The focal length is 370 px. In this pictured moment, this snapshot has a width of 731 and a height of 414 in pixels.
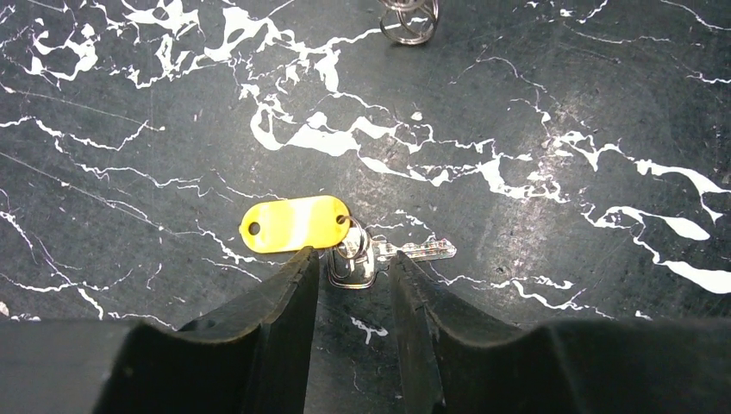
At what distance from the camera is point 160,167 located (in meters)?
0.18

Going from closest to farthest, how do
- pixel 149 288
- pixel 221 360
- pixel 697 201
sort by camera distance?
pixel 221 360 < pixel 697 201 < pixel 149 288

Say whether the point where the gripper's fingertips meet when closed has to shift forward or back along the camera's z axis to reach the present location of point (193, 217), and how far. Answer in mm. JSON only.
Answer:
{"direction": "forward", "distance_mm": 22}

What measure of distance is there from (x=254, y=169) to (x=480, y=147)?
9.8cm

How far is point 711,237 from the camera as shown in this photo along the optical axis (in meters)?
0.14

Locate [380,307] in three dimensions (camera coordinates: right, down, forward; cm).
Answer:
(0.9, 4.0, 15.4)

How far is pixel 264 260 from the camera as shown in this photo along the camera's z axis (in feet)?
0.54

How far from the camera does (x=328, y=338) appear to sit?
15.7 centimetres

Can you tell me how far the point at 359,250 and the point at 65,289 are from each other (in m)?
0.15

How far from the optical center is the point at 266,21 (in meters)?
0.17

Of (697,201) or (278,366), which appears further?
(697,201)

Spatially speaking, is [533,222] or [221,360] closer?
[221,360]

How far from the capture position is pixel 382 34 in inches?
6.43

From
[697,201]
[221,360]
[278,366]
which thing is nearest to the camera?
[221,360]

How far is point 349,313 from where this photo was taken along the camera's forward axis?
0.16 meters

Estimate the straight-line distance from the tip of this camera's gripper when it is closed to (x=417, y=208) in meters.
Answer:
0.03

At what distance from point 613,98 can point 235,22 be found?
16.8 cm

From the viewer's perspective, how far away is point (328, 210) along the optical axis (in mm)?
152

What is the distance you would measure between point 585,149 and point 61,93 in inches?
9.77

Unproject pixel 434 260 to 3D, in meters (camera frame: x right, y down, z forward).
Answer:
(0.031, 0.020, 0.152)

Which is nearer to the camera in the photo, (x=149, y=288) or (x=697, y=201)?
(x=697, y=201)

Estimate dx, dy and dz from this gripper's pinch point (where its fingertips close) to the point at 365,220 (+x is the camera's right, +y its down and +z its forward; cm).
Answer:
(0.5, -1.4, 0.9)

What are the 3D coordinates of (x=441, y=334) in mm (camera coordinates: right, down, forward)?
(15, 22, 65)

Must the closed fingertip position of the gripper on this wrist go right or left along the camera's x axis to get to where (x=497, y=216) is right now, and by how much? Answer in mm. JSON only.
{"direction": "right", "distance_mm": 58}

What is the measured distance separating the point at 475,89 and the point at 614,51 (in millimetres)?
56

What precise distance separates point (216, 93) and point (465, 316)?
0.15m

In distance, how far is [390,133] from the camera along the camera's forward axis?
15.9 centimetres
